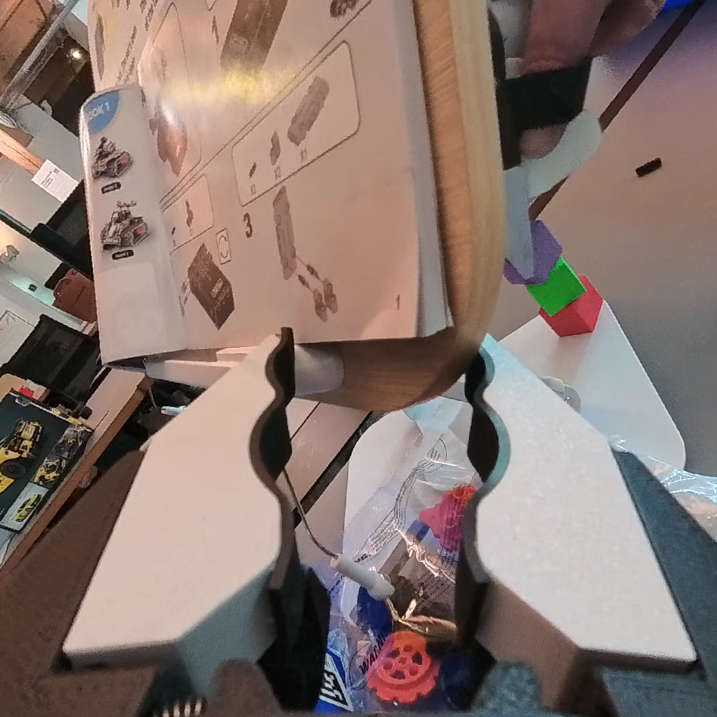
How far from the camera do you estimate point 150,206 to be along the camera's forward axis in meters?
0.272

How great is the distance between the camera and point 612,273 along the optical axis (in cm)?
33.7

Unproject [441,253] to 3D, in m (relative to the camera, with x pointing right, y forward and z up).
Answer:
(0.018, 0.109, 0.021)

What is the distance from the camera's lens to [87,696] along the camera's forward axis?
5.6 centimetres

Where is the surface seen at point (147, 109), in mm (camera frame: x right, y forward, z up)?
(-101, 269, 119)

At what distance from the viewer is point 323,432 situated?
0.498m

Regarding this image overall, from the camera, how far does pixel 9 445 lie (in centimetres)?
161.3

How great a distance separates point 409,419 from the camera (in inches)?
15.71

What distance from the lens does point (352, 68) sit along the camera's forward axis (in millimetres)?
118

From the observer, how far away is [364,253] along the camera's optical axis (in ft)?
0.399

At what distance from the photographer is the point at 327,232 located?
13.4cm
